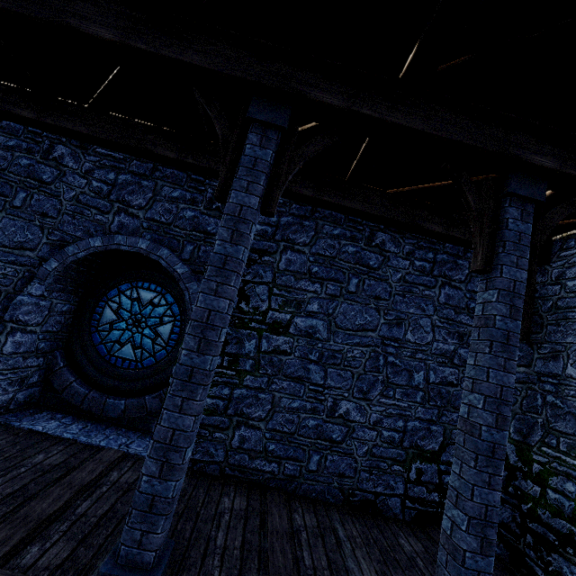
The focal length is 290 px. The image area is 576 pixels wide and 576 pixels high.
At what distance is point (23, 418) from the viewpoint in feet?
18.1

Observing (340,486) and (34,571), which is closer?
(34,571)

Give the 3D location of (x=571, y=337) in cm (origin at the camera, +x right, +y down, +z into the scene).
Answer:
(483, 84, 491)

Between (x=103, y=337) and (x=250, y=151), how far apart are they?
18.7ft

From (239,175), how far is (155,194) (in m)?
3.61

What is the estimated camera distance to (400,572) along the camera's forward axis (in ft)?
13.2

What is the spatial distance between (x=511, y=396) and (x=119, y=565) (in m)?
4.26

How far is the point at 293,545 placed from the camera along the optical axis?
4012mm

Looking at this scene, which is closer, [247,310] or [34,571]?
[34,571]

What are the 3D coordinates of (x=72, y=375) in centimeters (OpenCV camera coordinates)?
(-468, 190, 625)

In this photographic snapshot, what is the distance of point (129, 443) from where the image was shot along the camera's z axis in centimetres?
559

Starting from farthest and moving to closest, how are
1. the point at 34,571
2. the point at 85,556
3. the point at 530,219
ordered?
1. the point at 530,219
2. the point at 85,556
3. the point at 34,571

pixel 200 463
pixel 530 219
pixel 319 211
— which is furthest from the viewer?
pixel 319 211

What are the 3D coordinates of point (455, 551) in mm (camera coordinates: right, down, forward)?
(1726, 2706, 2961)

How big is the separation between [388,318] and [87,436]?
632 centimetres

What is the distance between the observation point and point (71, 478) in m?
4.16

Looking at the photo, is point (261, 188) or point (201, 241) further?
point (201, 241)

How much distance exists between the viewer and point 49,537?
3.16 meters

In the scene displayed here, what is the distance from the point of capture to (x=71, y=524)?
11.2ft

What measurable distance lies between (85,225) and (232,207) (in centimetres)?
438

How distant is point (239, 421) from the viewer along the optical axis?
18.1 feet

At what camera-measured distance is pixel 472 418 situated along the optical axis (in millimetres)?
3217

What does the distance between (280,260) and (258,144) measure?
289 cm
